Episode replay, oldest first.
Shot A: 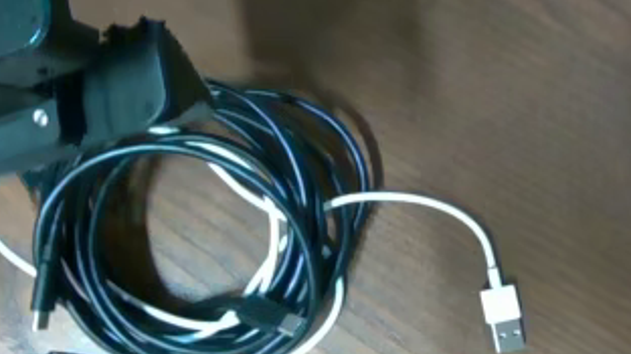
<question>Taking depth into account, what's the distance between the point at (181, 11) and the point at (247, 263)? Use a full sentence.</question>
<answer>The actual distance between the point at (181, 11) and the point at (247, 263) is close to 12.1 centimetres.</answer>
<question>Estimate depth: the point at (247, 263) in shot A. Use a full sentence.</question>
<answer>The range from the camera to the point at (247, 263) in shot A is 27.8 centimetres.</answer>
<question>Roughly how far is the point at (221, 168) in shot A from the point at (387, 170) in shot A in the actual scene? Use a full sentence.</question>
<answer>Measured point to point, the point at (221, 168) in shot A and the point at (387, 170) in shot A are 7.0 centimetres apart.</answer>
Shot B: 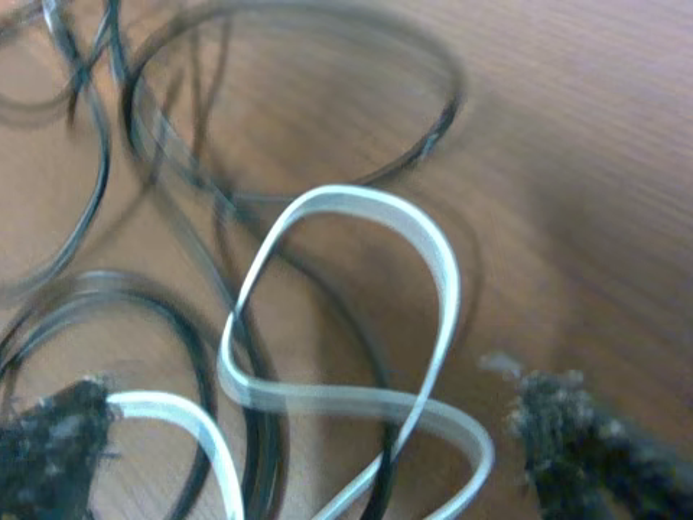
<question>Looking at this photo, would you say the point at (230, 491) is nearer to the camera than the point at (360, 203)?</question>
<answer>yes</answer>
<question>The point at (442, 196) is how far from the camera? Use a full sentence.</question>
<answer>From the viewpoint of this photo, the point at (442, 196) is 21.3 centimetres away.</answer>
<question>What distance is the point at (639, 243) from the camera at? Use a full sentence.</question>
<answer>In camera coordinates, the point at (639, 243) has a depth of 19.7 centimetres.</answer>
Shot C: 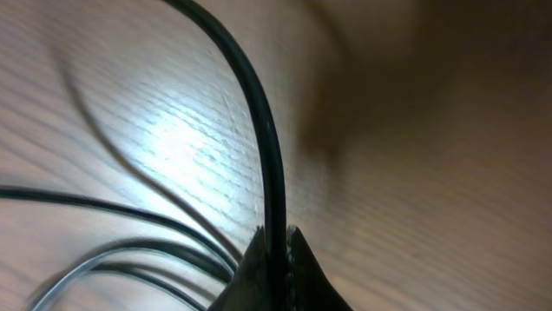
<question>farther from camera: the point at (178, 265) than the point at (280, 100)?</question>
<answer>yes</answer>
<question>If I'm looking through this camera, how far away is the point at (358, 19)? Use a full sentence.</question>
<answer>The distance between the lens and the point at (358, 19) is 11.2 centimetres.</answer>
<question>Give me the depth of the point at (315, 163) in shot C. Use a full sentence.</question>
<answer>The camera's distance to the point at (315, 163) in shot C comes out to 13.2 centimetres.</answer>
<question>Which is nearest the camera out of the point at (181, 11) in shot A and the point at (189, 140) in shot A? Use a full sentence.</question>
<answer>Looking at the point at (181, 11) in shot A and the point at (189, 140) in shot A, what sits nearer the lens is the point at (189, 140) in shot A.</answer>
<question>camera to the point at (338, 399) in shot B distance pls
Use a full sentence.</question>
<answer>Measured from the camera, the point at (338, 399) in shot B is 17.8 centimetres away.</answer>
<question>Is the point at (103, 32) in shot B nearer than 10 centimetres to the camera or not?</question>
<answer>no</answer>
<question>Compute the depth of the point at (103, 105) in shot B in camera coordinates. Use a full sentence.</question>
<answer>Relative to the camera, the point at (103, 105) in shot B sits at a depth of 25.8 centimetres.</answer>
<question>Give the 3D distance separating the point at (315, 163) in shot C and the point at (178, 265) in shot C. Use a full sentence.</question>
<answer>The 3D distance between the point at (315, 163) in shot C and the point at (178, 265) in shot C comes to 9.3 centimetres.</answer>
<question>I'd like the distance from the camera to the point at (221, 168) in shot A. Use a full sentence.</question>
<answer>Seen from the camera, the point at (221, 168) in shot A lies at a depth of 27.3 centimetres.</answer>
